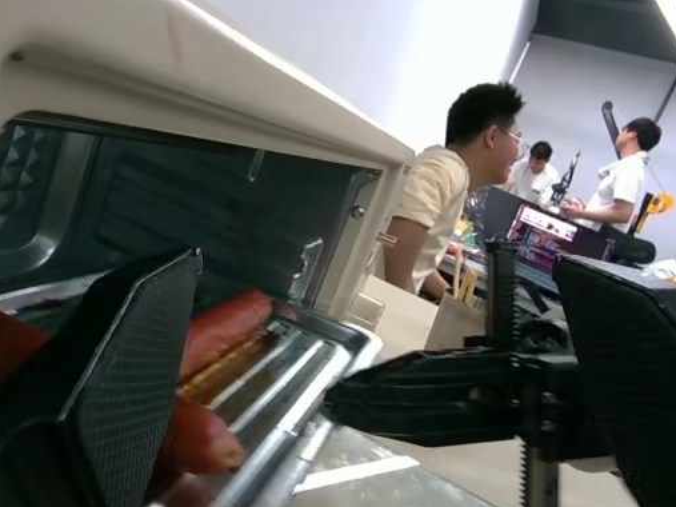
> Quick one: pixel column 7, row 220 nearer the lens than pixel column 167, row 7? Answer yes or no.
No.
> Quick one: pixel column 323, row 484 nearer the lens than pixel column 124, row 371? Answer yes or no.
No.
> Quick one: pixel column 628, row 440 nearer the lens than pixel column 220, row 195? Answer yes or no.
Yes.
> camera to pixel column 523, row 360 distance pls
Measure in inches. No need to be exact. Write numbers in words.
Eight inches.
> Roughly how far is pixel column 628, row 440 from pixel column 124, row 371 in the actual scene? Measure in inches. No need to be exact. Write numbers in words.
Three inches.
